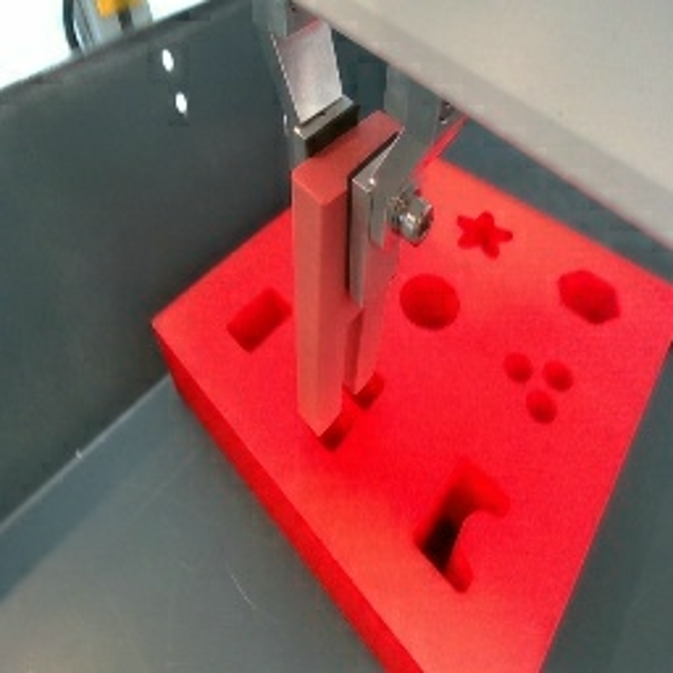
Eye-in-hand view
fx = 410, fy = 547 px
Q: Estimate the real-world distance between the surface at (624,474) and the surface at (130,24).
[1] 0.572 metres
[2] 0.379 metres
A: 2
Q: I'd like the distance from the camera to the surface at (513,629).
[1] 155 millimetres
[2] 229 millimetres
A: 1
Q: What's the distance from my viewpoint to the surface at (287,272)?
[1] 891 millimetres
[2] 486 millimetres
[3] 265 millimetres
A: 3
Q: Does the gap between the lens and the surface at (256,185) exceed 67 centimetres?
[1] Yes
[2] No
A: 2
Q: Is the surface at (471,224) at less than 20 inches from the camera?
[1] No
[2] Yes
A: 2
